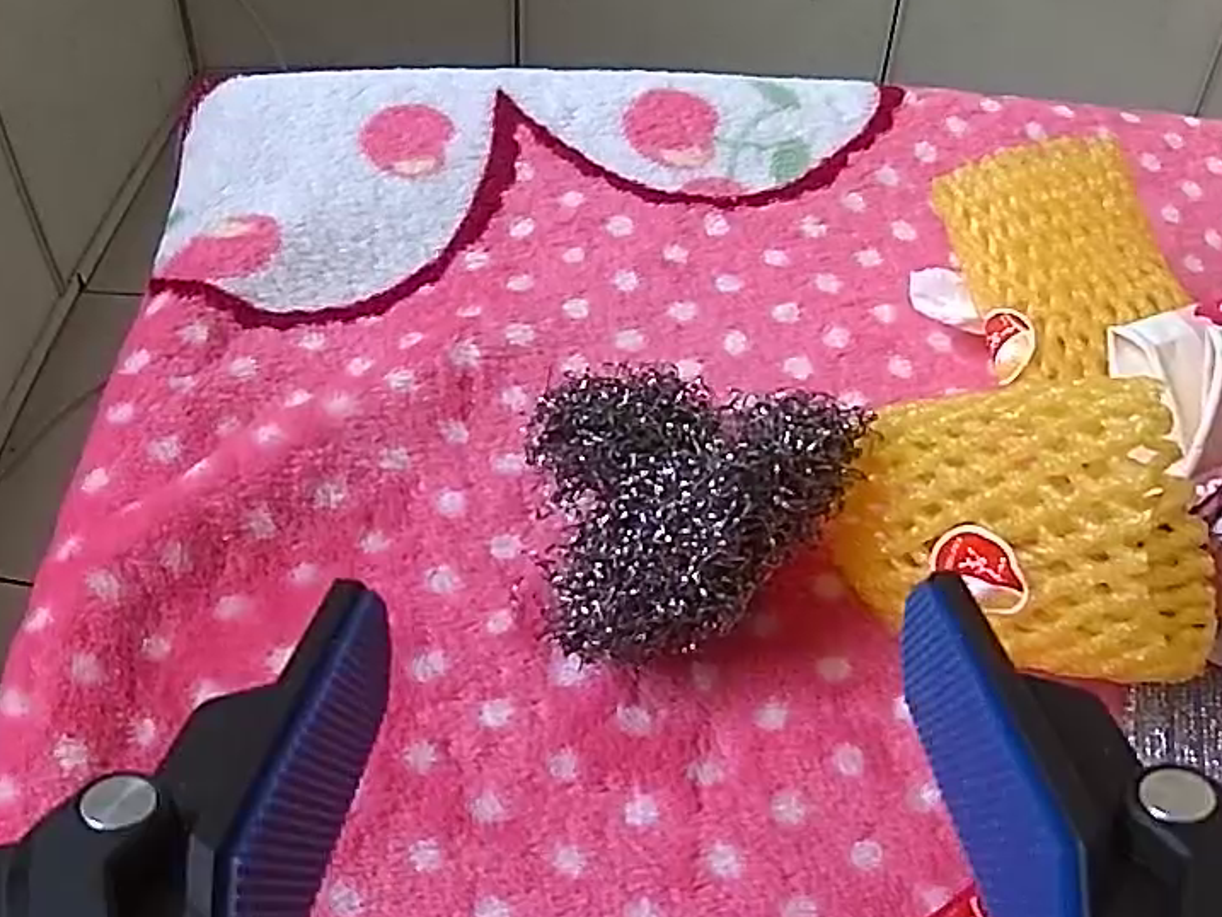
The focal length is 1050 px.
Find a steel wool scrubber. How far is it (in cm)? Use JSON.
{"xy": [680, 512], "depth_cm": 18.9}
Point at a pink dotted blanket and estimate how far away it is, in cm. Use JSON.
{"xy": [489, 808], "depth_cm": 18.3}
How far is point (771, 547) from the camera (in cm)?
19.1
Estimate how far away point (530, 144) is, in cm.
31.3
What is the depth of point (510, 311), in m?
0.271
